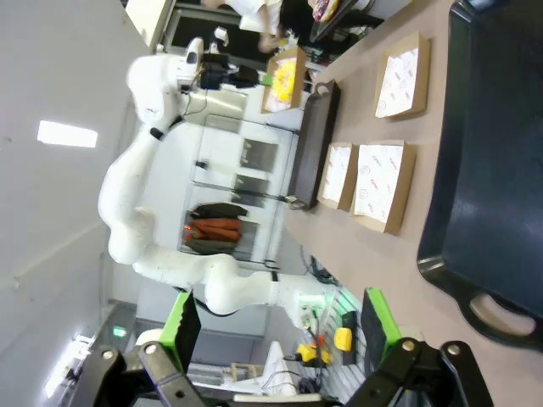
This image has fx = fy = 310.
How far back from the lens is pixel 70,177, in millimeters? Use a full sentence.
Pixel 70,177 has a depth from the camera of 2634 millimeters.
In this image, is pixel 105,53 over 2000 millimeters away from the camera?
yes
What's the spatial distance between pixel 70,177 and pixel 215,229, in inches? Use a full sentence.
The 3D distance between pixel 70,177 and pixel 215,229 comes to 77.7 inches.
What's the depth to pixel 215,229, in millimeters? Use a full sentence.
The z-distance from the camera to pixel 215,229 is 4014 millimeters.
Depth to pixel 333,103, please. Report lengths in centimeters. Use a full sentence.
In camera coordinates, pixel 333,103 has a depth of 79.2 centimeters.
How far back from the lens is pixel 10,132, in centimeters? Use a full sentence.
From the lens, pixel 10,132 is about 153.4 centimeters away.
